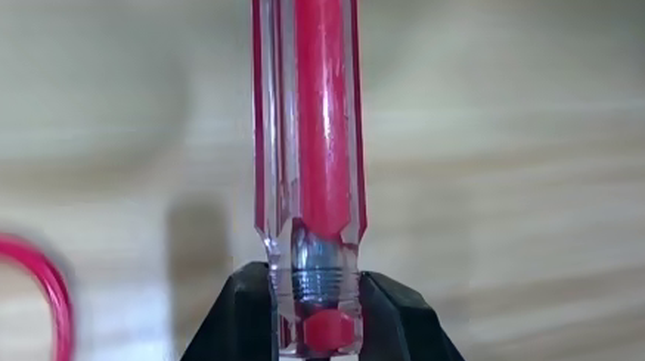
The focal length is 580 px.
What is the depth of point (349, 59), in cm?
12.2
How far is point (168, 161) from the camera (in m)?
0.234
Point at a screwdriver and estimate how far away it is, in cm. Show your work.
Location: (307, 131)
Opposite edges: (255, 201), (363, 199)
Size in pixels = √((363 - 255)² + (201 - 199)²) = 108 px
Real size ≈ 2.3 cm
Distance from the camera = focal length · real size / size in pixels = 580 · 2.3 / 108 = 12.4 cm
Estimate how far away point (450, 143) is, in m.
0.260
